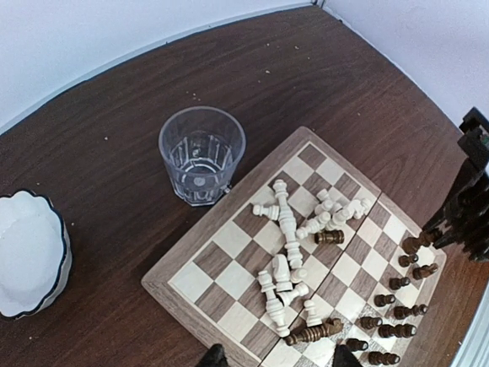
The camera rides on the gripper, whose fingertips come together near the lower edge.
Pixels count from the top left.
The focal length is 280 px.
Can you tell which is nearer the fingertips, the white scalloped bowl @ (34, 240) or the board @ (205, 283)?
board
